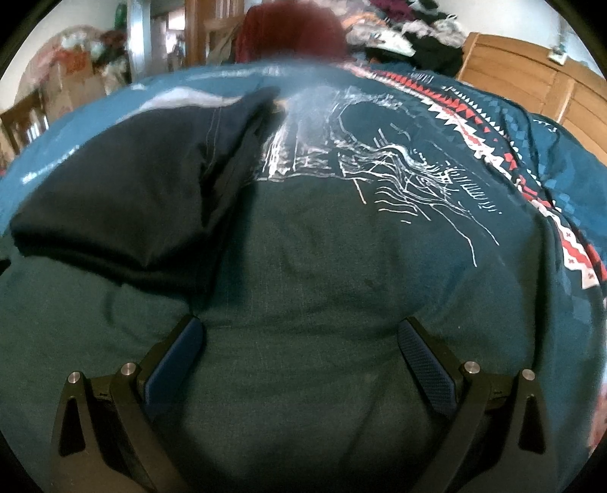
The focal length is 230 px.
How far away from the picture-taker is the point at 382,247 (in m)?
0.145

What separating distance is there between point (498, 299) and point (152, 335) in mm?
216

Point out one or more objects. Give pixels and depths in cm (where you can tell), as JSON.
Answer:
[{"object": "red-and-white patterned band", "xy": [455, 113]}, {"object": "teal cover", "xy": [323, 265], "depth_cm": 14.0}, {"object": "wooden headboard", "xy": [531, 76]}]

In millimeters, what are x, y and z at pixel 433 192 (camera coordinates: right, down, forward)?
(118, -54, 183)

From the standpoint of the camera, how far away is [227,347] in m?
0.112

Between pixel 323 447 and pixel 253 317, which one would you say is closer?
pixel 323 447

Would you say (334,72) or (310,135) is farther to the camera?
(334,72)

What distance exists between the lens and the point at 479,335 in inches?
3.92

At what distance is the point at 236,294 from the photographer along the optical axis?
13.1cm

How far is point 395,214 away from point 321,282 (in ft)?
0.259

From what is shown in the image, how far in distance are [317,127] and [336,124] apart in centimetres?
2.6

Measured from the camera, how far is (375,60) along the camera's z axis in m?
1.107

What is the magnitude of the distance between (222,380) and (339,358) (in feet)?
0.198

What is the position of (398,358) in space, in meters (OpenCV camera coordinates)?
(0.051, 0.055, 0.107)

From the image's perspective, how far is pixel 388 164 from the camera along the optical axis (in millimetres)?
209

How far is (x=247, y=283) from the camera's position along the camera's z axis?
13.5 centimetres

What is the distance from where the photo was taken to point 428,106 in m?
0.393

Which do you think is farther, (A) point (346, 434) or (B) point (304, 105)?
(B) point (304, 105)
